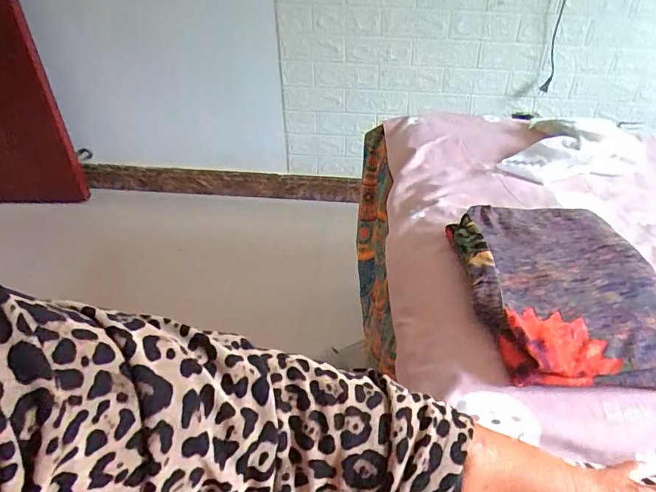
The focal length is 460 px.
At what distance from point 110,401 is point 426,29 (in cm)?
148.8

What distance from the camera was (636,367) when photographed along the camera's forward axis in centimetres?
42.9

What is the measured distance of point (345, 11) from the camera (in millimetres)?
1312

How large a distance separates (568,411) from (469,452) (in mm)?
186

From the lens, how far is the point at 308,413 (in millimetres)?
275

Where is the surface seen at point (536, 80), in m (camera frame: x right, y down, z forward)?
(0.705, -0.560, 1.479)

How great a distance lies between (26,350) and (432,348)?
38.0 cm

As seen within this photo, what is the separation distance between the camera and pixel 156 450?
226 millimetres

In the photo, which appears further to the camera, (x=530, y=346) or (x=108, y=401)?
(x=530, y=346)

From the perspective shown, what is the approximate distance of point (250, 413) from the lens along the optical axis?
258mm

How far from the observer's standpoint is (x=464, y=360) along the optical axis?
0.463m

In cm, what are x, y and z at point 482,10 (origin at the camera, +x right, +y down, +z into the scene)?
(48.0, -73.3, 137.4)

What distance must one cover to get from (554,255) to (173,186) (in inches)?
56.45

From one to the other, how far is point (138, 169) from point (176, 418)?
1.634m

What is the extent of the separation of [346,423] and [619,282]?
0.406 m

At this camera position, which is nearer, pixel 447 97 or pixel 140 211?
pixel 447 97

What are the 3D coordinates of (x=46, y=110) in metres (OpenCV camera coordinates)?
(-0.773, -0.377, 1.343)

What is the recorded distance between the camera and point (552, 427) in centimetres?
40.8

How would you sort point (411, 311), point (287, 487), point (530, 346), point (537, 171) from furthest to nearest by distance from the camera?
1. point (537, 171)
2. point (411, 311)
3. point (530, 346)
4. point (287, 487)

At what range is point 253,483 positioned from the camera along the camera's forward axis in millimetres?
267

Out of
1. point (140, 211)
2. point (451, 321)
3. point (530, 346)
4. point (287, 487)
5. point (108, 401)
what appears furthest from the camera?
point (140, 211)

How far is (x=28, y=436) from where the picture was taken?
19.8 centimetres

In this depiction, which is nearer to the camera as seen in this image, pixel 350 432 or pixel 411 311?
pixel 350 432
